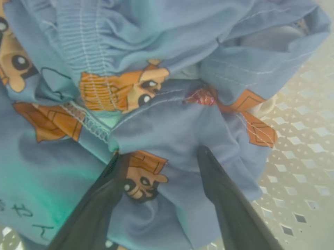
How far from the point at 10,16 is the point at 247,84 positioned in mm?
102

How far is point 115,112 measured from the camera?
0.255 feet

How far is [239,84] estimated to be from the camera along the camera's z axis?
0.268 ft

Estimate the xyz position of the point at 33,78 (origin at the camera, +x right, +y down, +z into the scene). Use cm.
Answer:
(-5.9, -2.1, 7.4)

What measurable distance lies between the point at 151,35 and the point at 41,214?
0.289 ft

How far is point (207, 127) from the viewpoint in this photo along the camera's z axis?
0.09m

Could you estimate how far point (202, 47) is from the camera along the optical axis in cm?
6.9

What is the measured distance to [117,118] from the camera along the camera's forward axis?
83mm

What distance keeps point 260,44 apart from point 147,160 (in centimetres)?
7.8

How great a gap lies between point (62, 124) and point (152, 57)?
5.5 centimetres

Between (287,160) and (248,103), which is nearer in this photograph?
(248,103)

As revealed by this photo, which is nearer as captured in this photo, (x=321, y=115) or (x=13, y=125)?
(x=13, y=125)

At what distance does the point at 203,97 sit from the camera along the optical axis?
3.51 inches

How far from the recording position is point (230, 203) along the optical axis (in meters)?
0.07

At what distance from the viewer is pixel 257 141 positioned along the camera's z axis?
0.344 ft

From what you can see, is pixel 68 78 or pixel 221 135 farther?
pixel 221 135

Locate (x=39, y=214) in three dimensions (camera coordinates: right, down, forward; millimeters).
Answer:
(-56, 40, 74)
